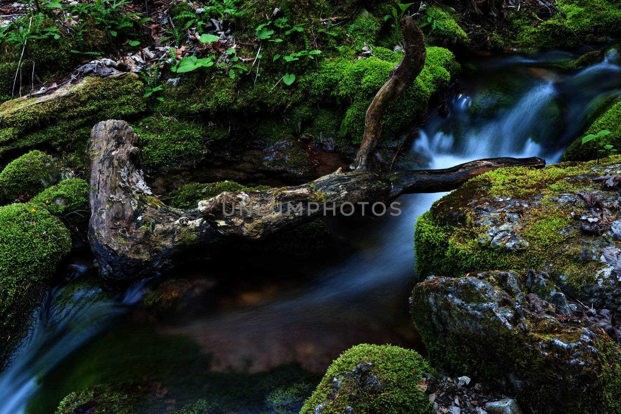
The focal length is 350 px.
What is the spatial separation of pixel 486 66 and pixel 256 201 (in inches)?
220

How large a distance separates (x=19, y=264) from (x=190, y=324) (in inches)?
78.0

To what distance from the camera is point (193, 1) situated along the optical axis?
6863 mm

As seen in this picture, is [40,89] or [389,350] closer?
[389,350]

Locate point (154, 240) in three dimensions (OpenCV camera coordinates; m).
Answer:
(-1.74, 0.38, 3.90)

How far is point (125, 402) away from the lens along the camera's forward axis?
3.11 meters

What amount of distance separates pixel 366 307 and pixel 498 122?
161 inches

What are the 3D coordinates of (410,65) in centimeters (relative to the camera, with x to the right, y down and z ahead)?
(129, -182, 450)

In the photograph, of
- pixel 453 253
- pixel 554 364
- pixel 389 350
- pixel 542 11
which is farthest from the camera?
pixel 542 11

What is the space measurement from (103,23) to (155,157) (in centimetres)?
279

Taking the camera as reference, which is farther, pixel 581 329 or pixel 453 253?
pixel 453 253

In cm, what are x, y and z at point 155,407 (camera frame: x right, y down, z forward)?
(-136, 176, 308)

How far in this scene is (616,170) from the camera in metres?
3.48

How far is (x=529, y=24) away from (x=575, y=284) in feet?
23.4

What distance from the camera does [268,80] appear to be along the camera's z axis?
6125mm

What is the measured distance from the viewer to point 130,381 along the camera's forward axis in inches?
130

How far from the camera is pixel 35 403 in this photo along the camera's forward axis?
3.26m

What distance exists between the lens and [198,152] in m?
5.82

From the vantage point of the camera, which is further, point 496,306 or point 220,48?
point 220,48

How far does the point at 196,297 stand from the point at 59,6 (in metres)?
5.42

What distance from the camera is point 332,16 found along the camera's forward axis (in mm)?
6559

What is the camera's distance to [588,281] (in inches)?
104

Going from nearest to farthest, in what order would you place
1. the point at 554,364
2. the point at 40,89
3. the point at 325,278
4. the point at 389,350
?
1. the point at 554,364
2. the point at 389,350
3. the point at 325,278
4. the point at 40,89
